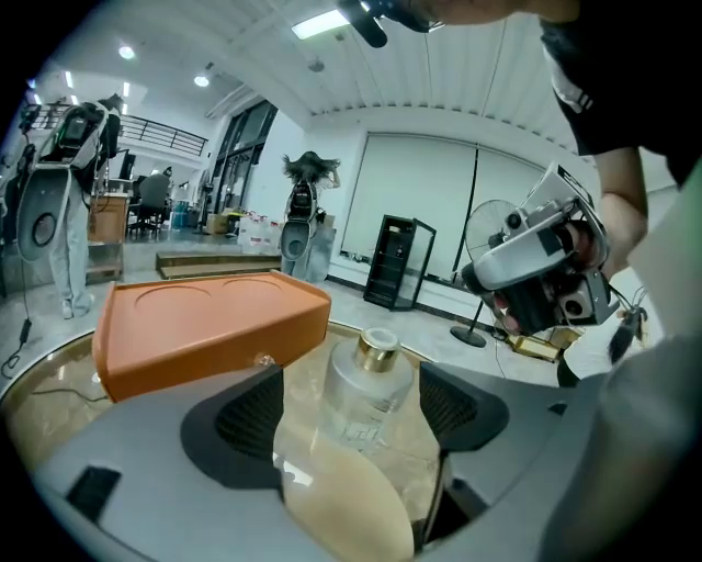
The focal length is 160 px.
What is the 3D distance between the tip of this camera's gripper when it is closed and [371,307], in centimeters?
177.5

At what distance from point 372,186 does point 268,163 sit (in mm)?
2437

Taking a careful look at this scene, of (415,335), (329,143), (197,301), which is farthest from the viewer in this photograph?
(329,143)

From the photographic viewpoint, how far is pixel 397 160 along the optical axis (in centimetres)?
219.6

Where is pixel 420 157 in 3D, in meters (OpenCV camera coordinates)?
(1.020, -1.885, 2.058)

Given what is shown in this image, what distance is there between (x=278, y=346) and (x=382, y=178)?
2.806 m

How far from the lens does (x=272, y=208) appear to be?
2.950 m

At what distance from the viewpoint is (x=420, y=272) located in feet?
6.425

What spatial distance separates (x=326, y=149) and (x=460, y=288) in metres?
3.067

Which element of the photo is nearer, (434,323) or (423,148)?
(434,323)

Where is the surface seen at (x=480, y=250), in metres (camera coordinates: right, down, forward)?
(1.243, -0.308, 1.369)

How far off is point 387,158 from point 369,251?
1545 mm

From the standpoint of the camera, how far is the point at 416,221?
1673 millimetres

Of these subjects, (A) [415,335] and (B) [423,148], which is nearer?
(A) [415,335]

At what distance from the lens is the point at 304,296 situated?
0.757 feet

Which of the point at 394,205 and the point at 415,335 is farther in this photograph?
the point at 394,205

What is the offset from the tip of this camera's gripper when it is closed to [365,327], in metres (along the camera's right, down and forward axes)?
(0.100, 0.323, 1.242)

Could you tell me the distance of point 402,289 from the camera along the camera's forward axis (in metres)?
1.922

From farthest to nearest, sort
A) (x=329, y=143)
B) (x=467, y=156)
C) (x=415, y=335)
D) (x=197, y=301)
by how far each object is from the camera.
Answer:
(x=329, y=143)
(x=467, y=156)
(x=415, y=335)
(x=197, y=301)

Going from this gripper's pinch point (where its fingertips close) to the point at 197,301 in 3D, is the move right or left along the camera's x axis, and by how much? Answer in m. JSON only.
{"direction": "left", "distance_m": 0.174}

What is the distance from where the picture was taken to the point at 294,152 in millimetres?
2647

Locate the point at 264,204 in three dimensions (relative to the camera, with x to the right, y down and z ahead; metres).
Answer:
(-1.817, -1.611, 3.025)

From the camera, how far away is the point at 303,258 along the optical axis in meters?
1.933

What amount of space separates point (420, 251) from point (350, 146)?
2069mm

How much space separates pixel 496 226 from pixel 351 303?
171.9 centimetres

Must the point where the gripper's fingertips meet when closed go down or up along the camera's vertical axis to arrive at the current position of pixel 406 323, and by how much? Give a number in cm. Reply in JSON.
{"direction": "down", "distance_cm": 36.4}

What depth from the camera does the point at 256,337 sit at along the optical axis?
0.134 m
